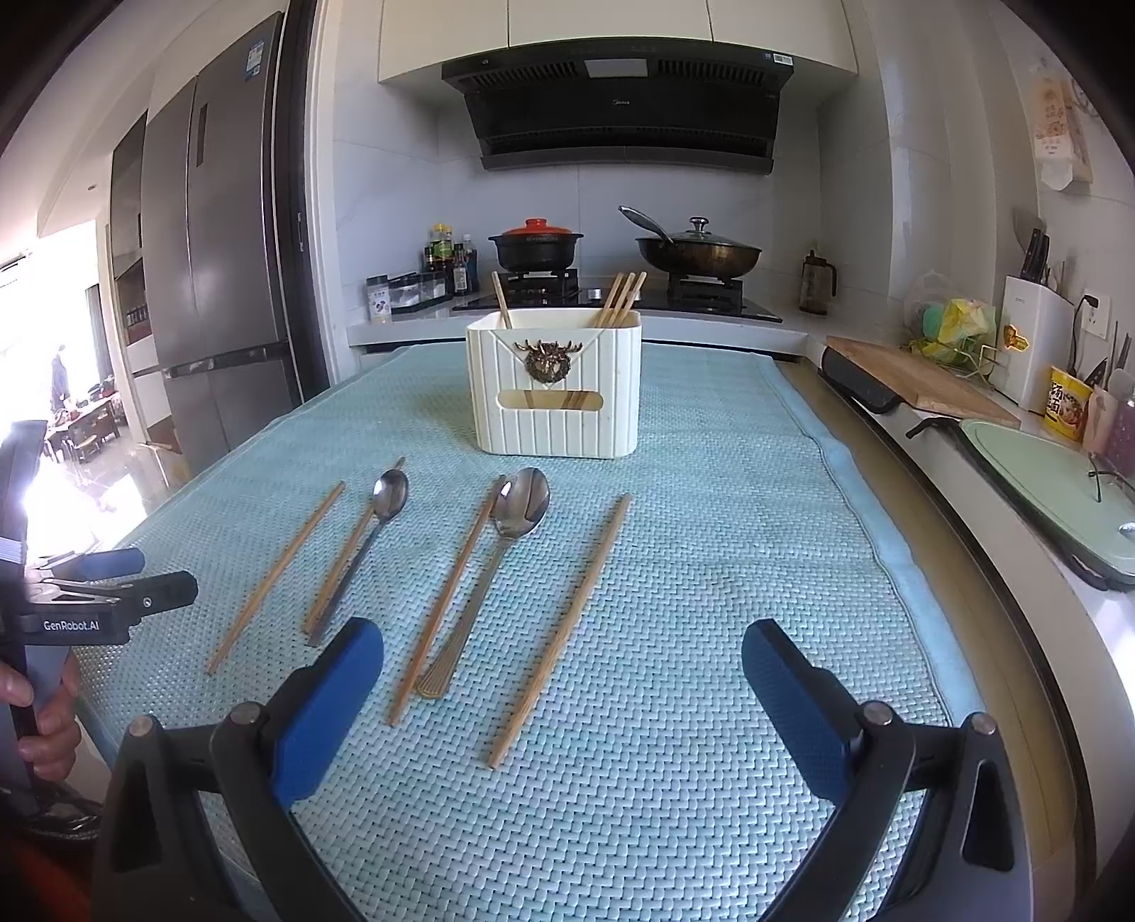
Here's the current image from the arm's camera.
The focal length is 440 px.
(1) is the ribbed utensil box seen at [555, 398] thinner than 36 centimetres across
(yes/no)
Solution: Yes.
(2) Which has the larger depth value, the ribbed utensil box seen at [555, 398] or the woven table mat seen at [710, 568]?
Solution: The ribbed utensil box.
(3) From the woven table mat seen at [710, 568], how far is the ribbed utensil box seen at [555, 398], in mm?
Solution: About 202 millimetres.
